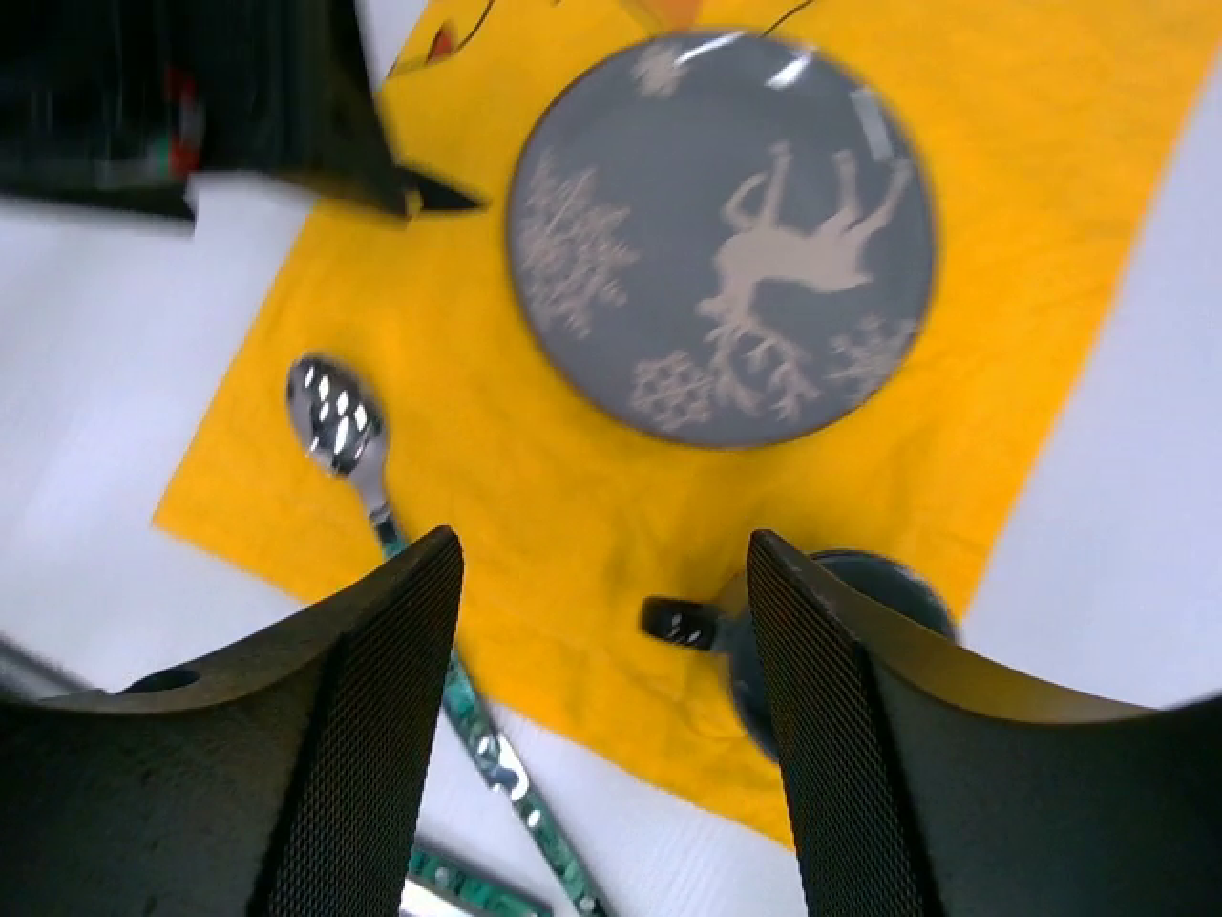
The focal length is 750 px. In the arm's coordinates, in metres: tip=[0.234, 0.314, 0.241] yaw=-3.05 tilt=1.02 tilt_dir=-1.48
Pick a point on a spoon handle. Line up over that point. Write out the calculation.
Spoon handle: at (485, 744)
Spot straight below the gripper: (604, 560)
Offset right in the picture ≈ -0.056 m
Offset up in the picture ≈ -0.087 m
Picture right, in the arm's axes = (cos(yaw), sin(yaw)) = (cos(-3.05), sin(-3.05)) = (-0.996, -0.091)
Picture up, in the arm's axes = (-sin(yaw), cos(yaw)) = (0.091, -0.996)
Move = offset right × picture right + offset up × picture up = -0.056 × (-0.996, -0.091) + (-0.087) × (0.091, -0.996) = (0.048, 0.092) m
New position = tip + move = (0.234, 0.314) + (0.048, 0.092) = (0.282, 0.406) m
Distance to move = √(0.048² + 0.092²) = 0.104 m
Already lined up (within 0.02 m)? 0.104 ≥ 0.02, so no
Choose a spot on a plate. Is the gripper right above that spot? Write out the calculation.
Plate: at (722, 214)
Spot straight below the gripper: (604, 560)
Offset right in the picture ≈ 0.058 m
Offset up in the picture ≈ 0.174 m
Picture right, in the arm's axes = (cos(yaw), sin(yaw)) = (cos(-3.05), sin(-3.05)) = (-0.996, -0.091)
Picture up, in the arm's axes = (-sin(yaw), cos(yaw)) = (0.091, -0.996)
Move = offset right × picture right + offset up × picture up = 0.058 × (-0.996, -0.091) + 0.174 × (0.091, -0.996) = (-0.042, -0.179) m
New position = tip + move = (0.234, 0.314) + (-0.042, -0.179) = (0.192, 0.135) m
Distance to move = √((-0.042)² + (-0.179)²) = 0.184 m
Lined up (within 0.02 m)? 0.184 ≥ 0.02, so no
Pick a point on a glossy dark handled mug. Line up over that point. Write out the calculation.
Glossy dark handled mug: at (715, 625)
Spot straight below the gripper: (604, 560)
Offset right in the picture ≈ 0.044 m
Offset up in the picture ≈ -0.026 m
Picture right, in the arm's axes = (cos(yaw), sin(yaw)) = (cos(-3.05), sin(-3.05)) = (-0.996, -0.091)
Picture up, in the arm's axes = (-sin(yaw), cos(yaw)) = (0.091, -0.996)
Move = offset right × picture right + offset up × picture up = 0.044 × (-0.996, -0.091) + (-0.026) × (0.091, -0.996) = (-0.046, 0.022) m
New position = tip + move = (0.234, 0.314) + (-0.046, 0.022) = (0.188, 0.336) m
Distance to move = √((-0.046)² + 0.022²) = 0.051 m
Already lined up (within 0.02 m)? 0.051 ≥ 0.02, so no
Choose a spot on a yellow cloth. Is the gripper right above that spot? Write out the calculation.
Yellow cloth: at (1041, 109)
Spot straight below the gripper: (604, 560)
Offset right in the picture ≈ 0.231 m
Offset up in the picture ≈ 0.239 m
Picture right, in the arm's axes = (cos(yaw), sin(yaw)) = (cos(-3.05), sin(-3.05)) = (-0.996, -0.091)
Picture up, in the arm's axes = (-sin(yaw), cos(yaw)) = (0.091, -0.996)
Move = offset right × picture right + offset up × picture up = 0.231 × (-0.996, -0.091) + 0.239 × (0.091, -0.996) = (-0.208, -0.259) m
New position = tip + move = (0.234, 0.314) + (-0.208, -0.259) = (0.026, 0.055) m
Distance to move = √((-0.208)² + (-0.259)²) = 0.332 m
Lined up (within 0.02 m)? 0.332 ≥ 0.02, so no
